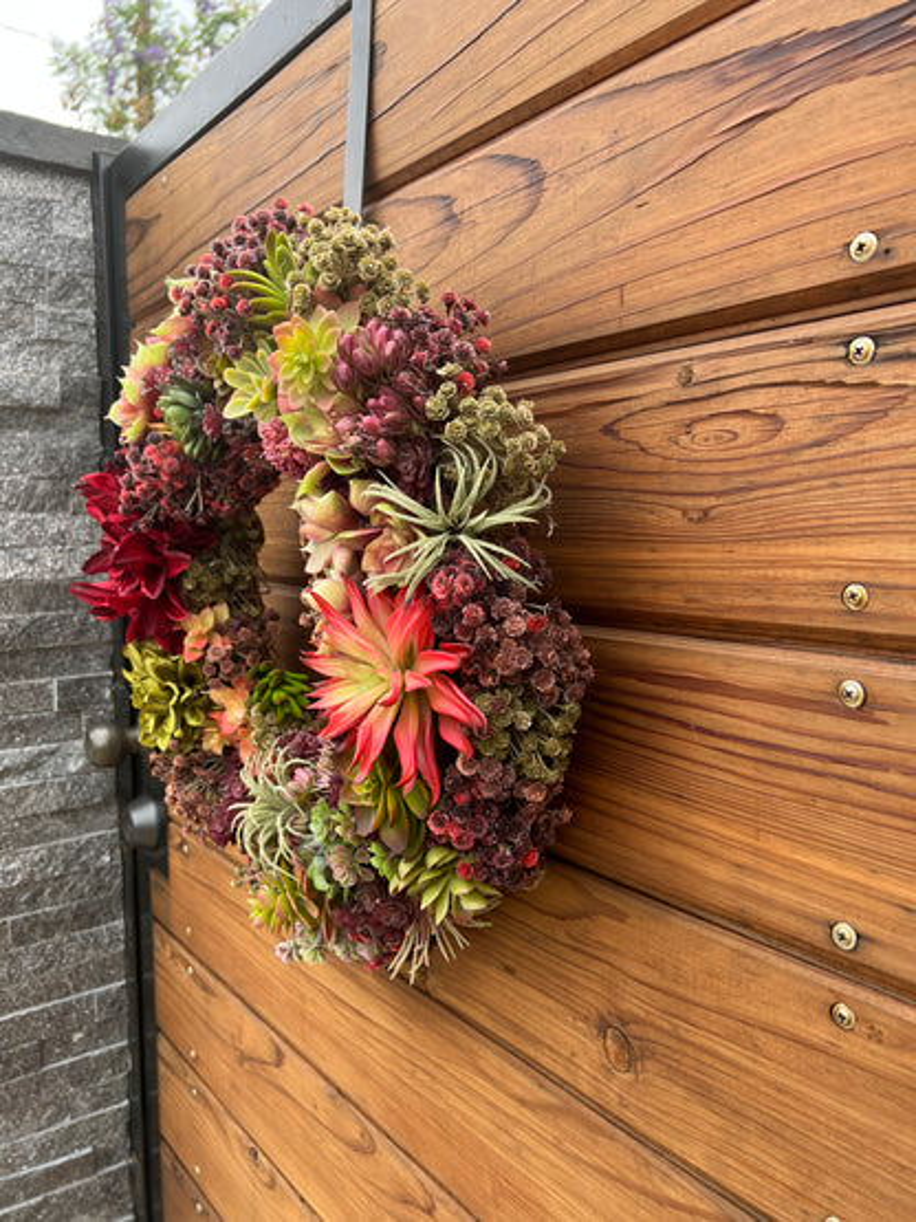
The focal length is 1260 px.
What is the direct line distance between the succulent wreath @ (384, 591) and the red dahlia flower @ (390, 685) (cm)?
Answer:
6.3 centimetres
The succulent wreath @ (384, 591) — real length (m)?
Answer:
0.477 metres
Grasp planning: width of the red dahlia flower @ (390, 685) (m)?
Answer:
0.134 metres
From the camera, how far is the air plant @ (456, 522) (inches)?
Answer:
29.0 inches
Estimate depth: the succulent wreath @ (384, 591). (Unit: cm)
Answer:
75.9 centimetres
